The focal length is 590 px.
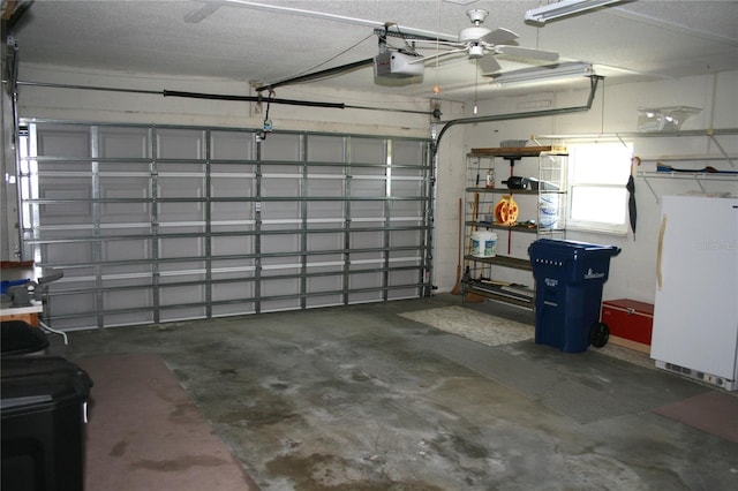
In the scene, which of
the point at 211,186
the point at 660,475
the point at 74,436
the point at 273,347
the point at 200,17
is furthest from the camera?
the point at 211,186

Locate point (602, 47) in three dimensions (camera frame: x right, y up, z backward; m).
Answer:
(1.97, 1.67, -4.96)

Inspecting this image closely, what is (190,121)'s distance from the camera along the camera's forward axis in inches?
272

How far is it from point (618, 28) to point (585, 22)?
31 cm

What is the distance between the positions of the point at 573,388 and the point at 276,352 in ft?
9.17

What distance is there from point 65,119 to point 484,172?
5542 mm

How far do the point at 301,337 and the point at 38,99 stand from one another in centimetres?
371

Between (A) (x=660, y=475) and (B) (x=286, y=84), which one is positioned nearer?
(A) (x=660, y=475)

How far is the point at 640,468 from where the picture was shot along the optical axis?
363 cm

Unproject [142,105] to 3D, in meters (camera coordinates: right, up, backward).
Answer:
(-2.56, 1.58, -6.65)

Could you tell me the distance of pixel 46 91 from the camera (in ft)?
20.3

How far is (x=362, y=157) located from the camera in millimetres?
8086

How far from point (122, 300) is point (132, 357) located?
1.37m

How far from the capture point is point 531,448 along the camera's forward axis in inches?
152

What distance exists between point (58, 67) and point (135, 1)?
295 cm

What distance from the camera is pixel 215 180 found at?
23.3 feet

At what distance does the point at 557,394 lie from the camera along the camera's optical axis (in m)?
4.84

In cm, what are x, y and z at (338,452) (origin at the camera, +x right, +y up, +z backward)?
(-20, -132, -376)

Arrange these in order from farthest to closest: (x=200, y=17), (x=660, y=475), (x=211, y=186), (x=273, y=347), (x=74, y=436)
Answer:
(x=211, y=186), (x=273, y=347), (x=200, y=17), (x=660, y=475), (x=74, y=436)

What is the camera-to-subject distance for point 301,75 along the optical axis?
6613 millimetres

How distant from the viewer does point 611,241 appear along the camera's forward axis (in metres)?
6.83

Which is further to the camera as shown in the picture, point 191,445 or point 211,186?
point 211,186

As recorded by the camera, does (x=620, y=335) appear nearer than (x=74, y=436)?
No
